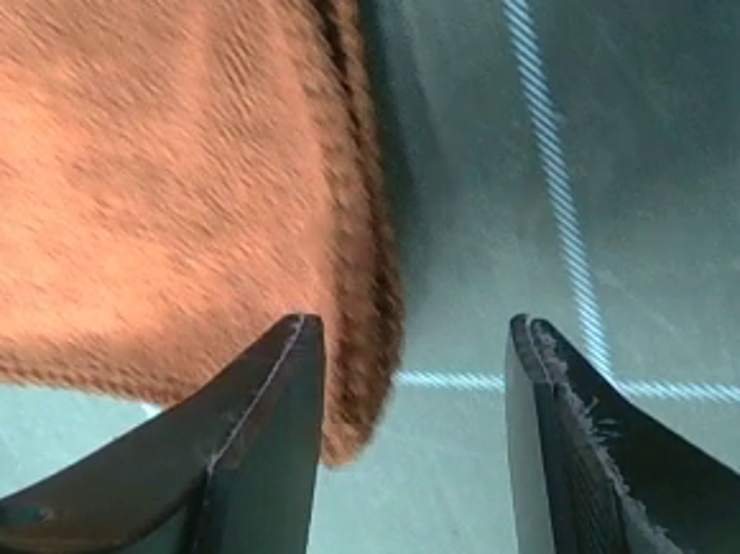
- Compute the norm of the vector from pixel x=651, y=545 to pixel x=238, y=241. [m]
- Looks like 0.116 meters.
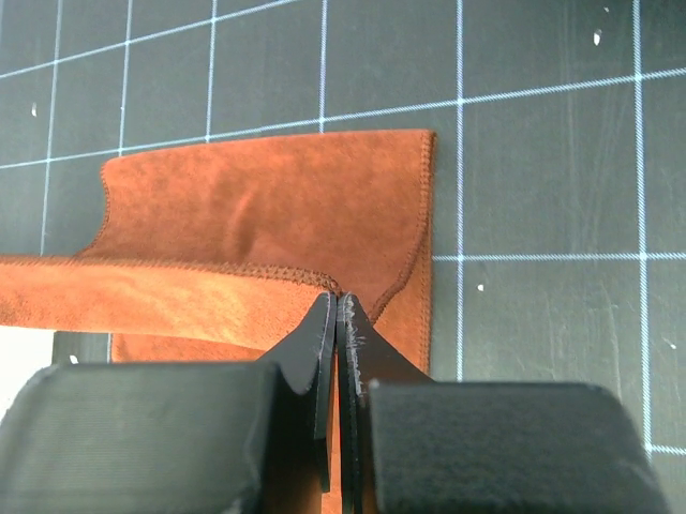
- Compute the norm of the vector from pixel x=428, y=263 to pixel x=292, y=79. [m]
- Looks like 0.186 meters.
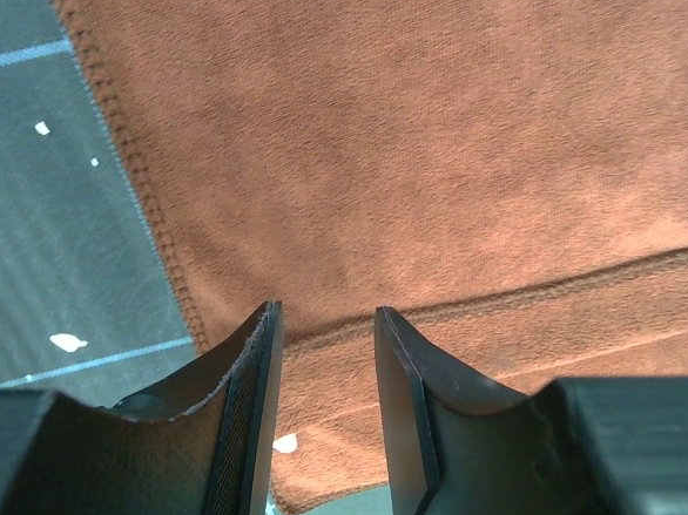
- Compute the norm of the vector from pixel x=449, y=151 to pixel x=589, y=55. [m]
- Looks like 0.054 meters.
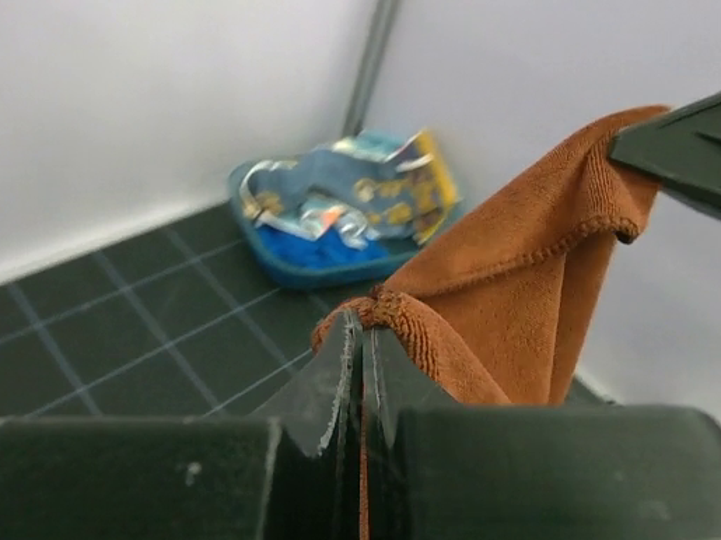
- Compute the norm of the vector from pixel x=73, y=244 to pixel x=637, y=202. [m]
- Looks like 0.731 meters.
